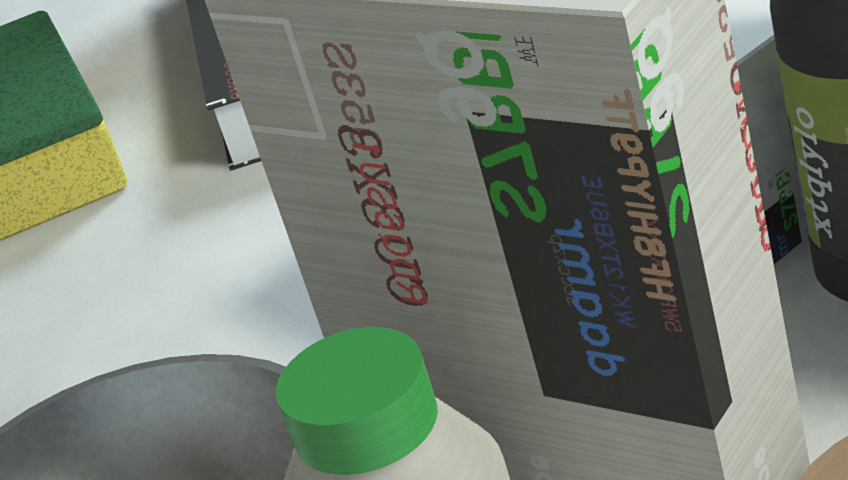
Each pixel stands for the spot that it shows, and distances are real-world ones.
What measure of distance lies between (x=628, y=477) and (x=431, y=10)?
0.390ft

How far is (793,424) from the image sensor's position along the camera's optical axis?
0.429m

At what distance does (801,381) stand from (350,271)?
0.450 ft

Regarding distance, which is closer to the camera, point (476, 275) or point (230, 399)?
point (476, 275)

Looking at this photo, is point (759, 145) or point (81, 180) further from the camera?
point (81, 180)

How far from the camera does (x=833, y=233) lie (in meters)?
0.507

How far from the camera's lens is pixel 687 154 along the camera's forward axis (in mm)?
369

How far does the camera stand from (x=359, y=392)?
370 mm

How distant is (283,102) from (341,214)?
29mm

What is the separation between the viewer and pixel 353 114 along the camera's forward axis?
396 millimetres

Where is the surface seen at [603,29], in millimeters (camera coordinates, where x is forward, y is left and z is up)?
(346, -33, 38)

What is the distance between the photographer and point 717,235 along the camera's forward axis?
1.261 feet

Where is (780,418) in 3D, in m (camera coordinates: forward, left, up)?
(0.423, -0.079, -0.040)

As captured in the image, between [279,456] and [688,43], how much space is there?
18.4 cm

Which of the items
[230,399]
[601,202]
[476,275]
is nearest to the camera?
[601,202]

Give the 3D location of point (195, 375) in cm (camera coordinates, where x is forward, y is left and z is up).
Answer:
(50.2, 6.1, -3.6)

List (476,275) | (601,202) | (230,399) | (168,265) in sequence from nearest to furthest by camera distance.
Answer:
1. (601,202)
2. (476,275)
3. (230,399)
4. (168,265)

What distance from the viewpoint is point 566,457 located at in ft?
1.399

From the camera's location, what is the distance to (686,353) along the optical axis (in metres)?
0.385

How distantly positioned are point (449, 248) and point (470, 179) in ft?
0.073

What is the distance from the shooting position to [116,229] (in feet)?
2.130

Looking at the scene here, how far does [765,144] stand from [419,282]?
145mm
